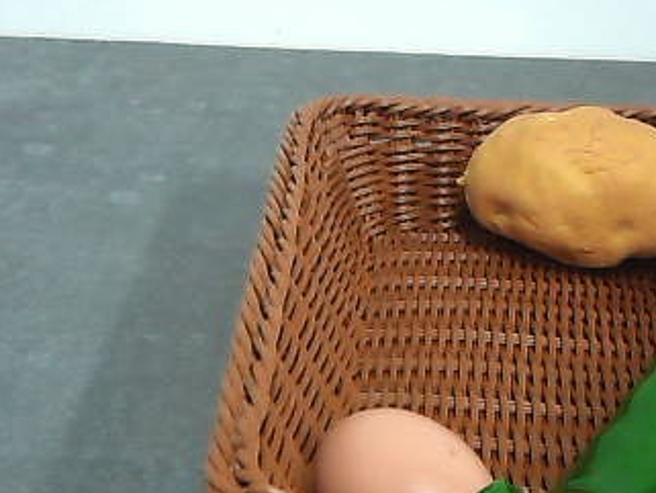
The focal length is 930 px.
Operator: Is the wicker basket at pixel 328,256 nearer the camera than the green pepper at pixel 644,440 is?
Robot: No
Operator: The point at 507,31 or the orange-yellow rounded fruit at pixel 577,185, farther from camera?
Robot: I think the point at 507,31.
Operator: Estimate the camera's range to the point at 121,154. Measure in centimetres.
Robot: Estimated at 53.0 centimetres.
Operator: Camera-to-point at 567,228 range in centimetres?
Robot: Around 38.2 centimetres.
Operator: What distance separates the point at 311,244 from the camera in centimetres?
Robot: 33.6 centimetres from the camera.
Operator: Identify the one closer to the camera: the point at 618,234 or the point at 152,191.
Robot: the point at 618,234
